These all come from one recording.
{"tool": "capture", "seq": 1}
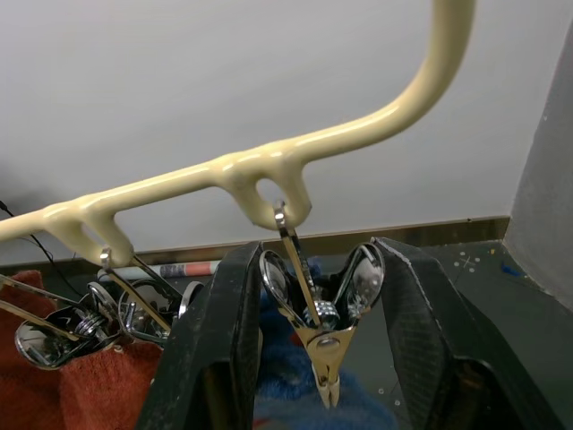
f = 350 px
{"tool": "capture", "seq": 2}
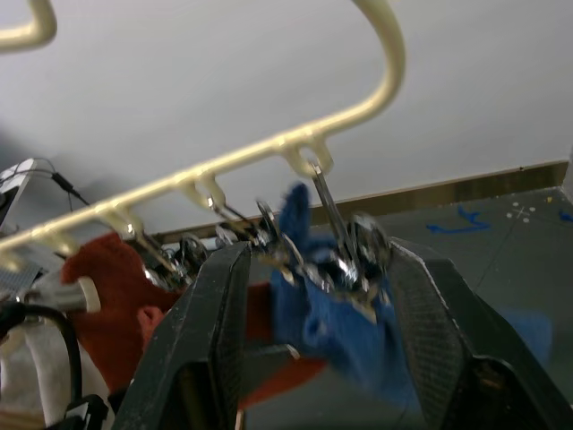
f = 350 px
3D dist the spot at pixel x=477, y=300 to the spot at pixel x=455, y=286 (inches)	0.2
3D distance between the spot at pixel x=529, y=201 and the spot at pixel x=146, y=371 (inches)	44.1
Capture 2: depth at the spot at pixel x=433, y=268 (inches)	3.0
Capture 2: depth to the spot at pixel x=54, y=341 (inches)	7.6
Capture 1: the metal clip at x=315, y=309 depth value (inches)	4.0
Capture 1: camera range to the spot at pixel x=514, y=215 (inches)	36.3
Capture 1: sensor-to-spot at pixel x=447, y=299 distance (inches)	2.7
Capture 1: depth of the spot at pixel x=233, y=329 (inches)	2.5
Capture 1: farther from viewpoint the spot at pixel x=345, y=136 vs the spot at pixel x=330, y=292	spot at pixel x=330, y=292
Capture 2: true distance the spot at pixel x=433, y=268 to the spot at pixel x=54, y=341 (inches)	8.2
